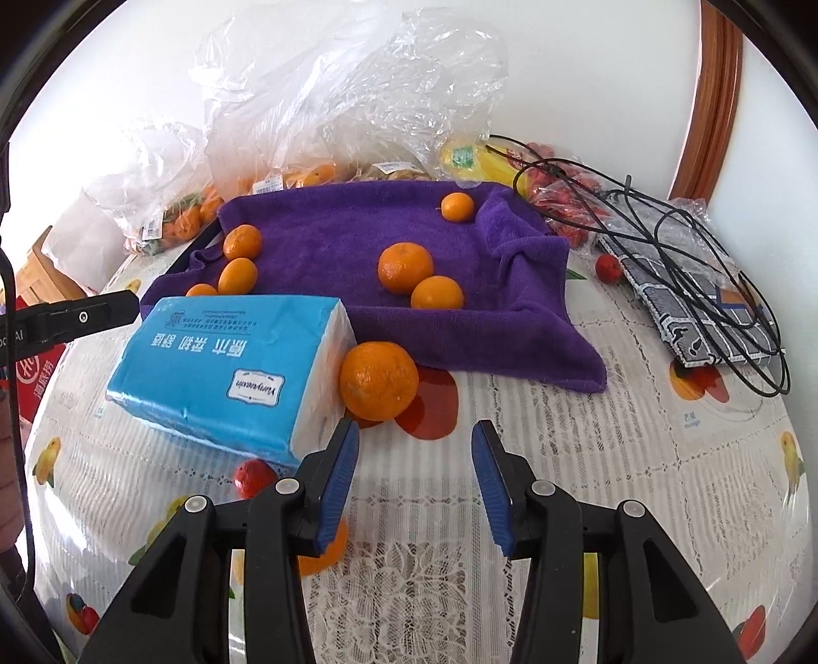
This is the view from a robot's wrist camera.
- Estimate the offset from the camera to the blue tissue pack in cm, expressed along x right, y down, z forward.
= (-8.1, 1.2, 12.9)
